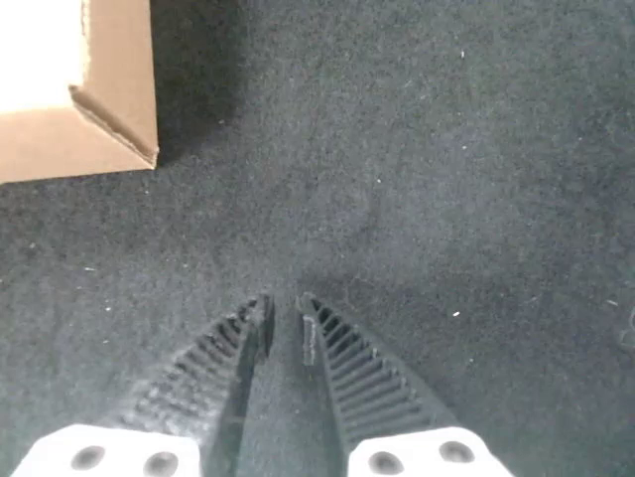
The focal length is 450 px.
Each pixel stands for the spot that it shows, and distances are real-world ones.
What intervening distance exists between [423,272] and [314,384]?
0.160 feet

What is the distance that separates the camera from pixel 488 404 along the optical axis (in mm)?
139

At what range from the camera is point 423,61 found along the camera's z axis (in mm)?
150

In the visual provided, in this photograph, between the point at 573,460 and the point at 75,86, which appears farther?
the point at 573,460

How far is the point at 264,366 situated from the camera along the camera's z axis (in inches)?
5.55

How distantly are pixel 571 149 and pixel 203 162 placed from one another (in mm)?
119

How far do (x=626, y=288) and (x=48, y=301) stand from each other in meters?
0.18

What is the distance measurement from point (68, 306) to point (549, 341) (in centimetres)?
15.1

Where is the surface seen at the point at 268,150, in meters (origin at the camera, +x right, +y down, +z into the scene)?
(-0.014, -0.027, 0.147)

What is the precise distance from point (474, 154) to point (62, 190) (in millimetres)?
134

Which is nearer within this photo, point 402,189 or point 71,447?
point 71,447

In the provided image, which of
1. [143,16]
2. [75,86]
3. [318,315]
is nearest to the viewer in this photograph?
[75,86]

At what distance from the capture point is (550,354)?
0.460 ft

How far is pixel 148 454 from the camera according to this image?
0.07m

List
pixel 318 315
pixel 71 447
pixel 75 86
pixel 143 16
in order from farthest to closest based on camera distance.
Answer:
pixel 143 16
pixel 318 315
pixel 75 86
pixel 71 447

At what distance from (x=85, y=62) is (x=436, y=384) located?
12.8 centimetres

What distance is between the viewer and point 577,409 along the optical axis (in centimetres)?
13.9

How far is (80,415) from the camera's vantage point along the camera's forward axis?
140 mm

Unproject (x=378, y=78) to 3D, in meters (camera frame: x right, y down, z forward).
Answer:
(0.022, -0.052, 0.149)

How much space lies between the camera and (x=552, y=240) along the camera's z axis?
0.470 feet

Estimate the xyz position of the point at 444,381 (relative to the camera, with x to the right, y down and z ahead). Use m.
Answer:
(0.041, 0.046, 0.140)

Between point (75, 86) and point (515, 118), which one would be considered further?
point (515, 118)

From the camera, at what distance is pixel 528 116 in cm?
14.7
